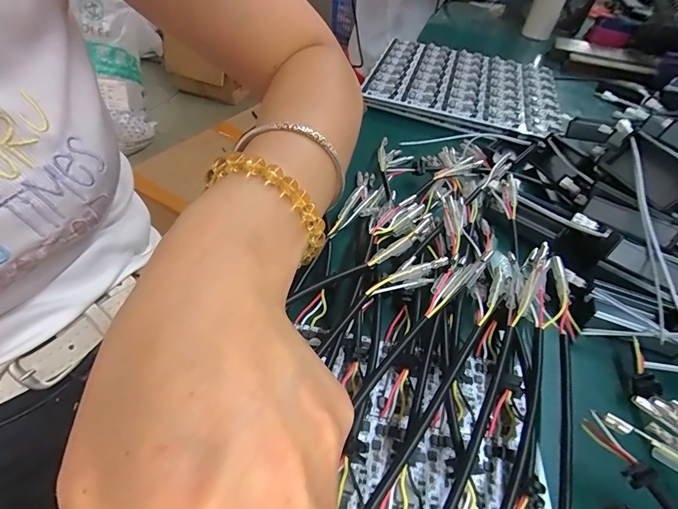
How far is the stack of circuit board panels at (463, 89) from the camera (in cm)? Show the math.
Opposite edges: (362, 85), (566, 126)
True size ~ 23.3 cm
Apparent size = sqrt((566 - 362)**2 + (126 - 85)**2) = 208 px
Focal length ~ 380 px
Depth = focal length * true size / apparent size = 380 * 23.3 / 208 = 42.6 cm
